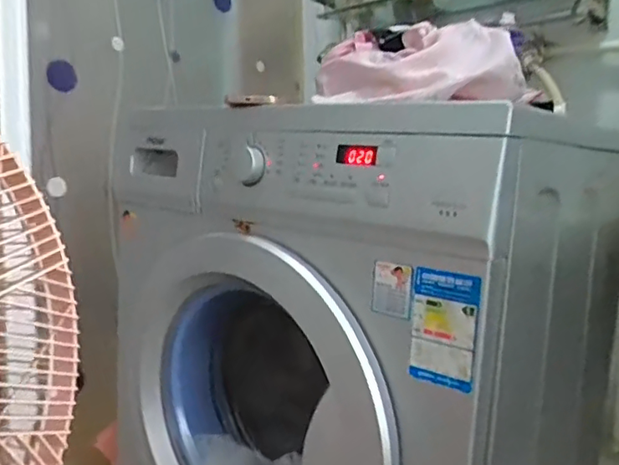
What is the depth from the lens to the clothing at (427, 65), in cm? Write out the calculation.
Edge pixels: (316, 91), (541, 93)
Actual size across the view ≈ 26.8 cm
Apparent size = √((541 − 316)² + (93 − 91)²) = 225 px
Focal length ≈ 580 px
Distance = focal length × actual size ÷ apparent size = 580 × 26.8 ÷ 225 = 69.1 cm
